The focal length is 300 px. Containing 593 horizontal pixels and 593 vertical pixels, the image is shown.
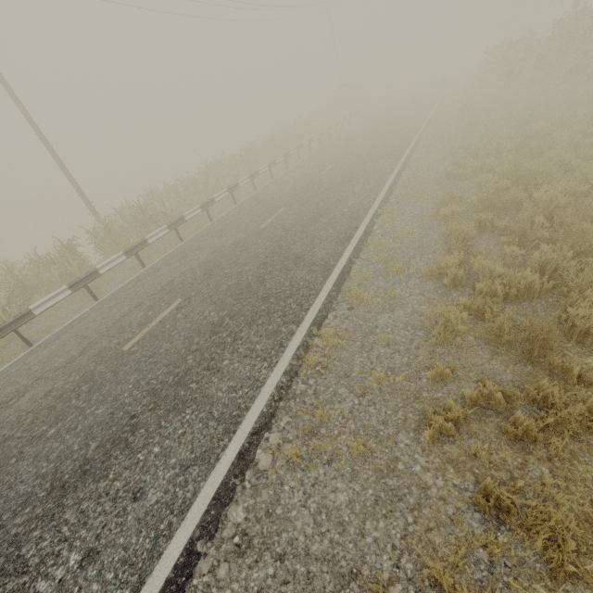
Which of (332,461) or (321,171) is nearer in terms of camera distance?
(332,461)

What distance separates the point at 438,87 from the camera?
3394 centimetres

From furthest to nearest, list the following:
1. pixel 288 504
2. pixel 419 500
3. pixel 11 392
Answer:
pixel 11 392, pixel 288 504, pixel 419 500

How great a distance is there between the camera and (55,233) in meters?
28.6

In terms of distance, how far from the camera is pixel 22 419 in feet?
17.2

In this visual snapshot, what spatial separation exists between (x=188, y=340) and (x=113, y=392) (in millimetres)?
1498

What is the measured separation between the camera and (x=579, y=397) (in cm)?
338

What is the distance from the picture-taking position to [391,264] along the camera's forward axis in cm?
664

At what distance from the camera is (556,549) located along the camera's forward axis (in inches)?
92.0

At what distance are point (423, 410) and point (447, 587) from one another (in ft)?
5.44

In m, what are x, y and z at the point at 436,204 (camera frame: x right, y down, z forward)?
(3.78, -2.48, 7.99)

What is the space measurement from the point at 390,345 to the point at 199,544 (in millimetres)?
3494

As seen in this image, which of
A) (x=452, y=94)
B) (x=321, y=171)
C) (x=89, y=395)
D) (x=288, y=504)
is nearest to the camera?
(x=288, y=504)

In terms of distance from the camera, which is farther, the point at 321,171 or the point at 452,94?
the point at 452,94

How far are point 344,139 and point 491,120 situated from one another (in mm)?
10357

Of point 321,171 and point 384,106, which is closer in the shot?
point 321,171

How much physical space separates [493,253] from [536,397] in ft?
11.6

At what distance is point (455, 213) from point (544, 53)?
19782 millimetres

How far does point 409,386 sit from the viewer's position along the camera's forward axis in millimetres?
4027

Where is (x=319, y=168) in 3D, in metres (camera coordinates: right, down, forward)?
(1.20, -6.77, 15.64)

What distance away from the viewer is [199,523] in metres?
3.21

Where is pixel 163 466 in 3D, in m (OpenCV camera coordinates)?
(-1.71, 2.18, 3.81)

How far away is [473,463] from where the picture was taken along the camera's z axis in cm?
310
